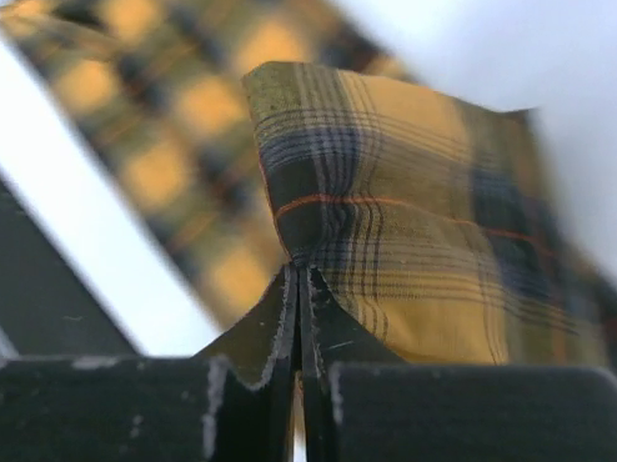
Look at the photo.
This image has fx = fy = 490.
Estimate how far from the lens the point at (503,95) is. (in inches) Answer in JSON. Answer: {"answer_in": 15.4}
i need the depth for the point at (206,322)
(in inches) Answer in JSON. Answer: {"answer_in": 18.2}
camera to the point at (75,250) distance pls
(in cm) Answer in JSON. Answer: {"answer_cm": 51.0}
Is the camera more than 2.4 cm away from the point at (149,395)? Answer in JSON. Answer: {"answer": true}
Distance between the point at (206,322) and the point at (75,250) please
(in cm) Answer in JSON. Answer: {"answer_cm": 16.8}
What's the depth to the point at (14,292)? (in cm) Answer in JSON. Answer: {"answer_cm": 52.9}
